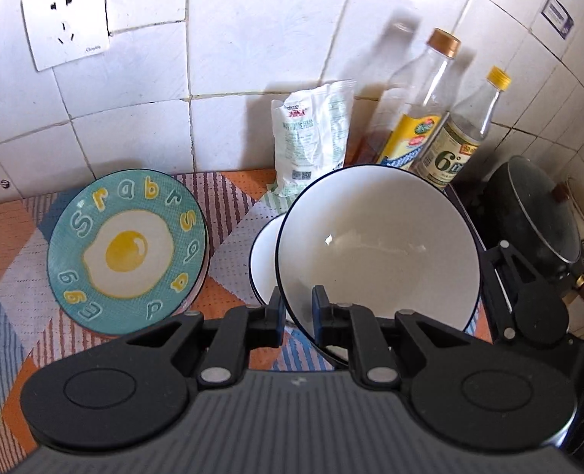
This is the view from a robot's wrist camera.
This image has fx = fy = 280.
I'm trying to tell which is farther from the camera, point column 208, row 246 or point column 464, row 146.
point column 464, row 146
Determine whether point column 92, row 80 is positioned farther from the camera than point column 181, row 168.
nope
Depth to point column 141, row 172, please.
31.0 cm
